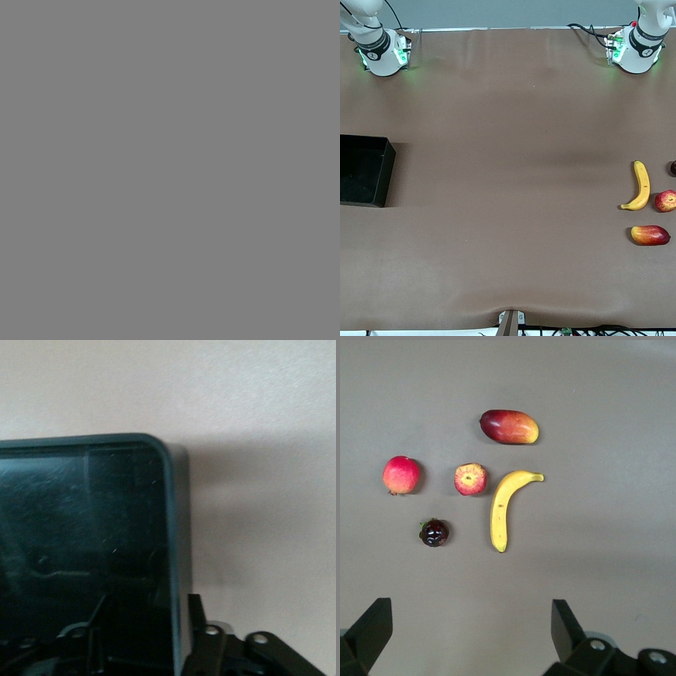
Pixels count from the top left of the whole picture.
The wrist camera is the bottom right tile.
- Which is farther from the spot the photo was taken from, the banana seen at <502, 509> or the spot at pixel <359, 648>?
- the banana seen at <502, 509>
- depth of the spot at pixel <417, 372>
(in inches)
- 22.7 in
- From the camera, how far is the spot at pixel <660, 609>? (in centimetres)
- 63.6 cm
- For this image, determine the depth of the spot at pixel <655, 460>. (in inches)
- 23.8 in
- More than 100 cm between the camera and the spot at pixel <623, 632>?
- no
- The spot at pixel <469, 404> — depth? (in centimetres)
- 58.7 cm
